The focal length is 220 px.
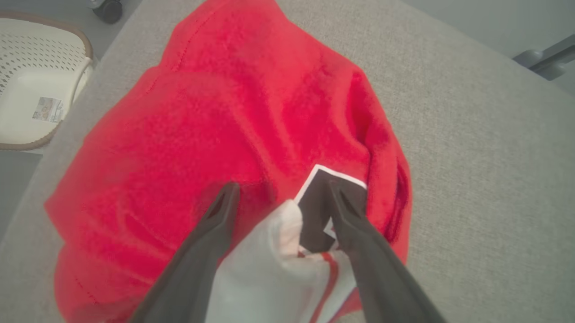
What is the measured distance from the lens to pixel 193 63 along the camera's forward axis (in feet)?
0.42

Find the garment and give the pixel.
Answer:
[224,112]

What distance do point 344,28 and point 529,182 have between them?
0.21 meters

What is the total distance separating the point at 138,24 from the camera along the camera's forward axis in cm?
15.7

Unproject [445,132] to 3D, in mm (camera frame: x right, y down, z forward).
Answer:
(128, -32, 175)

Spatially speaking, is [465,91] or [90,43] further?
[465,91]

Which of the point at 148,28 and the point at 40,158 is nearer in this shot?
the point at 40,158

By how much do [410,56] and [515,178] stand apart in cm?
13.7

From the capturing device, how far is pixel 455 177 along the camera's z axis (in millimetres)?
165

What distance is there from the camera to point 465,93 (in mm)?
195

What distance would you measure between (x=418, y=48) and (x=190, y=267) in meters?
0.25

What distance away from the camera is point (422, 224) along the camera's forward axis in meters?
0.15

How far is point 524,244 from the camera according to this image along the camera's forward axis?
16.3 centimetres

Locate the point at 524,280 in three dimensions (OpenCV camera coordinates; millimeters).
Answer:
(180, 82, 156)

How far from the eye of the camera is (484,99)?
198mm

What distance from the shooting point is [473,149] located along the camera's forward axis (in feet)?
0.58

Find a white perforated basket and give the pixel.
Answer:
(26, 89)

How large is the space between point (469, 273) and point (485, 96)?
0.16m

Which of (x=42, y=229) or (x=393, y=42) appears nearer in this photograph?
(x=42, y=229)
